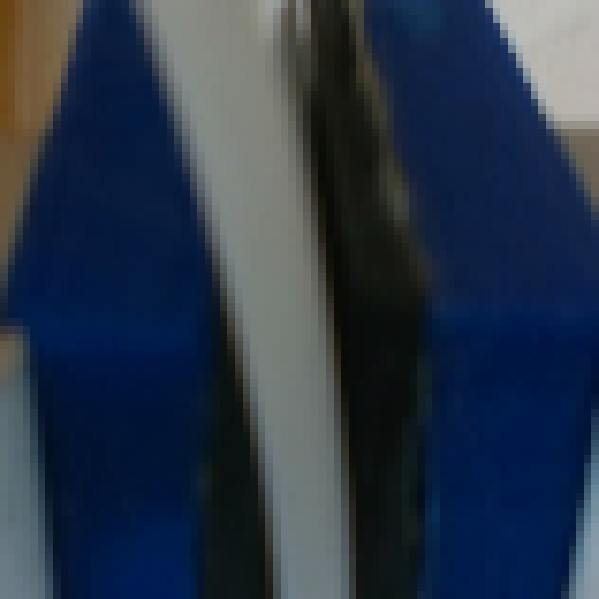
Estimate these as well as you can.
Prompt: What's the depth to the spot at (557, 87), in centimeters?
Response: 16.8 cm

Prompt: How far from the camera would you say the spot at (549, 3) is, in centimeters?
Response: 16.3 cm

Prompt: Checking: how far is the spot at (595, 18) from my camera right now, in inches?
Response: 6.5 in

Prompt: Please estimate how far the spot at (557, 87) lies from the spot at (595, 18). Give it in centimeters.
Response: 1.0 cm

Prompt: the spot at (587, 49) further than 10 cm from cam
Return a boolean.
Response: true

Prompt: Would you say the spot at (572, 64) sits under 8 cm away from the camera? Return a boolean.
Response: false

